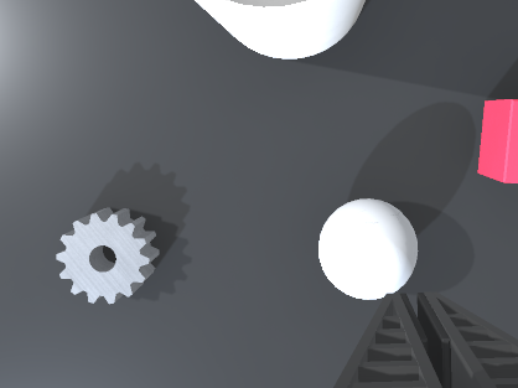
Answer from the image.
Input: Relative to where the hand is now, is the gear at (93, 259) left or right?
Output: For the gear at (93, 259), it's left.
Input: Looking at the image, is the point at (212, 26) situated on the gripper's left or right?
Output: That's left.
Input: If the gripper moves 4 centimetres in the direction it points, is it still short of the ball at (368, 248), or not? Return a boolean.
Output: true
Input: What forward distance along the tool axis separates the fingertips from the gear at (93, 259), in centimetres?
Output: Still 11.1 centimetres.
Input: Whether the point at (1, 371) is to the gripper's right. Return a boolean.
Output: false
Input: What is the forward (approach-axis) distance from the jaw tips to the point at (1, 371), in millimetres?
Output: 123 millimetres ahead.
